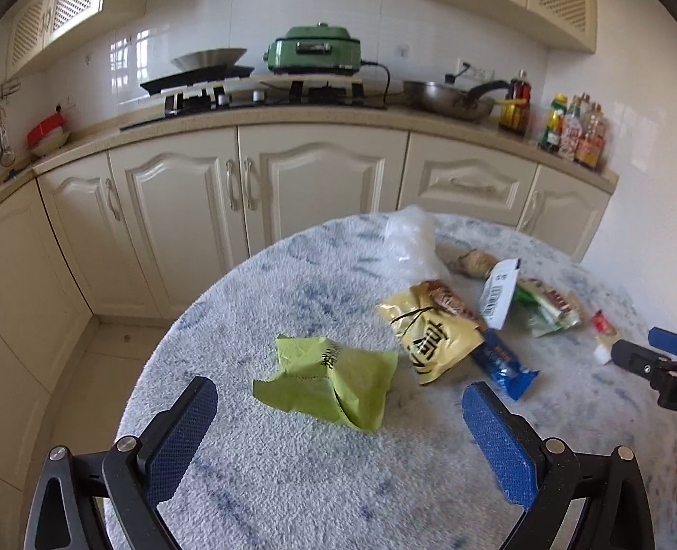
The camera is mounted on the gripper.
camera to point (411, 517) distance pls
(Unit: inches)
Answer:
4.5 in
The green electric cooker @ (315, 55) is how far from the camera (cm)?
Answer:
60.7 cm
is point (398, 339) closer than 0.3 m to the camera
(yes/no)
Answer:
yes
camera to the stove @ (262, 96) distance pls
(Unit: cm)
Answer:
68.4 cm
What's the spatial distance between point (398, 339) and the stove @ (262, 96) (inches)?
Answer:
29.5 in
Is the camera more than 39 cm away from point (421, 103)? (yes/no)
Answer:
yes
